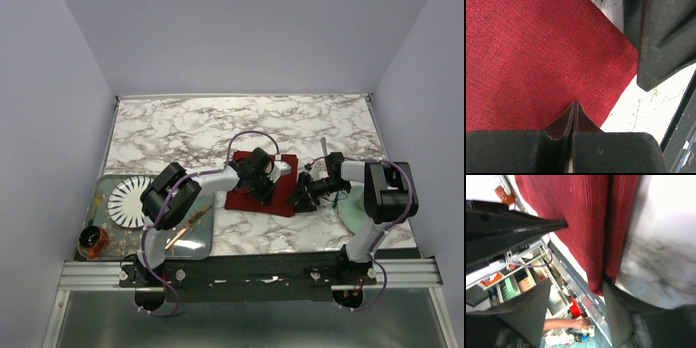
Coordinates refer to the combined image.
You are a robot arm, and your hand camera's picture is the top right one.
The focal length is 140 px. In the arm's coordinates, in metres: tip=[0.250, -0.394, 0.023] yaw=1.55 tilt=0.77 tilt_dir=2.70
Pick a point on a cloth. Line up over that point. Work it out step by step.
Cloth: at (537, 54)
Where the gripper would land: (576, 105)
Error right in the picture: about -0.036 m
Error up in the picture: about 0.052 m
Picture right, in the arm's axes = (cos(yaw), sin(yaw)) = (cos(1.55), sin(1.55)) = (0.021, 1.000)
Picture up, in the arm's axes = (-sin(yaw), cos(yaw)) = (-1.000, 0.021)
Move = error right * picture right + error up * picture up = -0.036 * (0.021, 1.000) + 0.052 * (-1.000, 0.021) = (-0.053, -0.035) m
Target = tip + move = (0.250, -0.394) + (-0.053, -0.035) = (0.197, -0.429) m
Distance to move = sqrt((-0.053)^2 + (-0.035)^2) = 0.064 m
Lined up already (within 0.02 m)? 0.064 >= 0.02, so no
